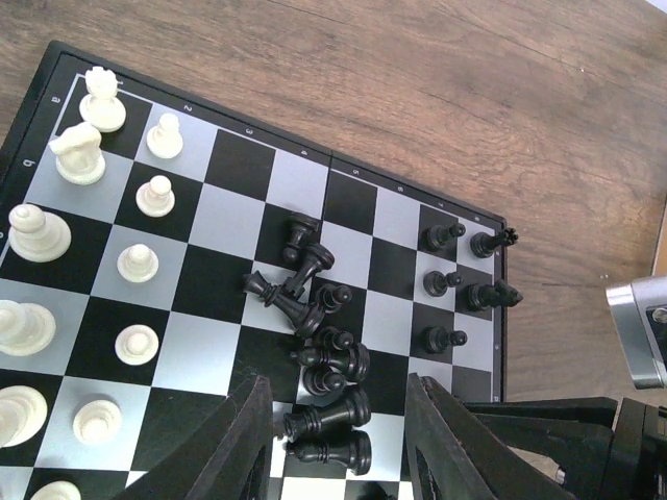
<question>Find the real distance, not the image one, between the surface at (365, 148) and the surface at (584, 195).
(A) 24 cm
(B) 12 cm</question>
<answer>A</answer>
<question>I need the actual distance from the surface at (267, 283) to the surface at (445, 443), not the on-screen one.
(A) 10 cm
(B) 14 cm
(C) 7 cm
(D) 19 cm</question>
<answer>B</answer>
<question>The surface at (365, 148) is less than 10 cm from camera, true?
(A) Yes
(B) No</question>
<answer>B</answer>
